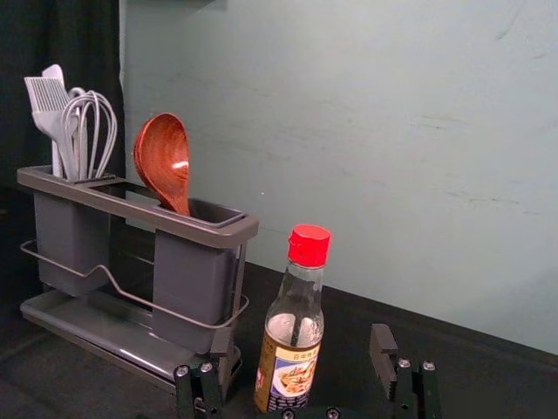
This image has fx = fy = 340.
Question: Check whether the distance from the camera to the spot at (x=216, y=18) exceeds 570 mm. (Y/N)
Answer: Y.

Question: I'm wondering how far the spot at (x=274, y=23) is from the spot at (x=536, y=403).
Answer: 800 mm.

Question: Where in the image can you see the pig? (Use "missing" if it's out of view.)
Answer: missing

